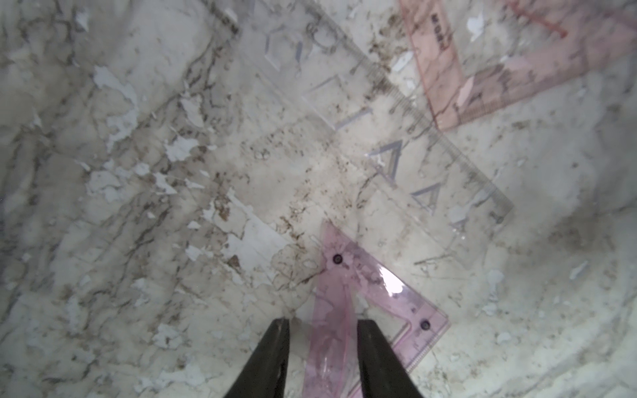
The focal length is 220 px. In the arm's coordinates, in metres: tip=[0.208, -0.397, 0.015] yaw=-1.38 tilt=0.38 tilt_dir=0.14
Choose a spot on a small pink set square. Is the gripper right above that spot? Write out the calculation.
Small pink set square: at (365, 286)
Where the gripper would land: (321, 325)
Gap right in the picture ≈ 0.020 m
Gap up in the picture ≈ 0.017 m
Picture right, in the arm's axes = (cos(yaw), sin(yaw)) = (cos(-1.38), sin(-1.38)) = (0.190, -0.982)
Picture up, in the arm's axes = (-sin(yaw), cos(yaw)) = (0.982, 0.190)
Move = gap right * picture right + gap up * picture up = 0.020 * (0.190, -0.982) + 0.017 * (0.982, 0.190) = (0.020, -0.016) m
Target = tip + move = (0.208, -0.397) + (0.020, -0.016) = (0.228, -0.413) m
Distance to move = sqrt(0.020^2 + (-0.016)^2) = 0.026 m
Lined up (within 0.02 m)? 0.026 >= 0.02, so no
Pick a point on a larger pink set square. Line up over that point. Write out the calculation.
Larger pink set square: at (482, 69)
Where the gripper would land: (321, 325)
Gap right in the picture ≈ 0.062 m
Gap up in the picture ≈ 0.098 m
Picture right, in the arm's axes = (cos(yaw), sin(yaw)) = (cos(-1.38), sin(-1.38)) = (0.190, -0.982)
Picture up, in the arm's axes = (-sin(yaw), cos(yaw)) = (0.982, 0.190)
Move = gap right * picture right + gap up * picture up = 0.062 * (0.190, -0.982) + 0.098 * (0.982, 0.190) = (0.108, -0.042) m
Target = tip + move = (0.208, -0.397) + (0.108, -0.042) = (0.316, -0.439) m
Distance to move = sqrt(0.108^2 + (-0.042)^2) = 0.116 m
Lined up before moving (within 0.02 m)? 0.116 >= 0.02, so no
